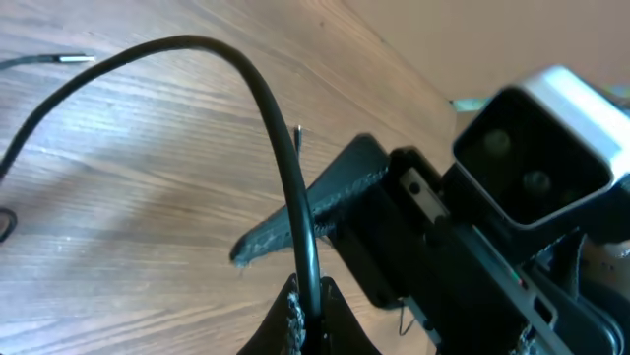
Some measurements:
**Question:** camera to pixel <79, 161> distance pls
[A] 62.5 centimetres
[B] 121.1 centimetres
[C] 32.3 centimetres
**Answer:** C

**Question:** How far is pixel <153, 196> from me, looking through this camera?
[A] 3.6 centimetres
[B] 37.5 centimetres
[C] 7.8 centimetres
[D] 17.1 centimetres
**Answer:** B

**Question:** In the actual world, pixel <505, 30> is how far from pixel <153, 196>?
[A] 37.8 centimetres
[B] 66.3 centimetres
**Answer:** B

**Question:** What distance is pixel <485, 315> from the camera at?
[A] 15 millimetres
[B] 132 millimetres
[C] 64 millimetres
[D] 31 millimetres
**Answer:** B

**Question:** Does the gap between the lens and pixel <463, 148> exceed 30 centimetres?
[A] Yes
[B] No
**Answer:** B

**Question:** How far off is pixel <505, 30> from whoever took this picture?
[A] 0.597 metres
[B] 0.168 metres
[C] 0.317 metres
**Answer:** A

